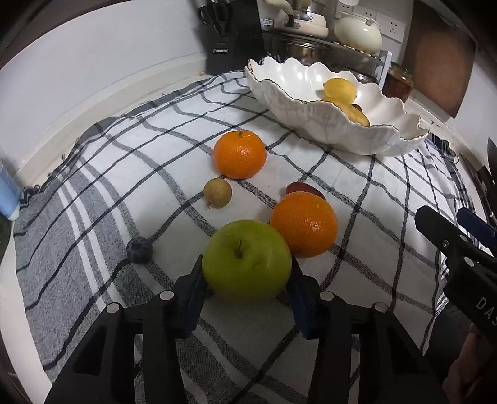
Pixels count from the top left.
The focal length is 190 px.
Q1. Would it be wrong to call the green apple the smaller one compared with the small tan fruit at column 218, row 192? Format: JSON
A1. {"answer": "yes"}

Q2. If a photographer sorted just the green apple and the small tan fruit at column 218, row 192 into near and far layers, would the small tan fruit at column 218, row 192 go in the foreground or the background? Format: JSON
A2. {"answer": "the background"}

